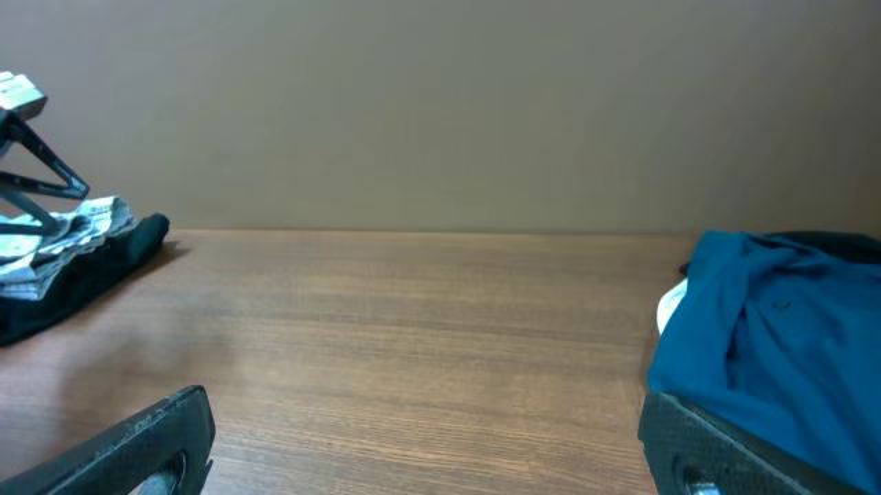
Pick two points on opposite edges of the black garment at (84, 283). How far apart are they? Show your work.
True span ≈ 5.1 cm
Endpoints: (72, 260), (93, 299)
Span in the image = √((93 − 72)² + (299 − 260)²) = 44 px
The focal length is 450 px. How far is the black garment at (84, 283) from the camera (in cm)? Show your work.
Depth = focal length × true span ÷ span in the image = 450 × 5.1 ÷ 44 = 52.2 cm
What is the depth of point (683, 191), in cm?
56.6
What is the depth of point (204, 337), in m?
0.450
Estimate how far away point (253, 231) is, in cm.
70.3
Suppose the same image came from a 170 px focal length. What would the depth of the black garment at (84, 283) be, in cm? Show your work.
Depth = focal length × true span ÷ span in the image = 170 × 5.1 ÷ 44 = 19.7 cm
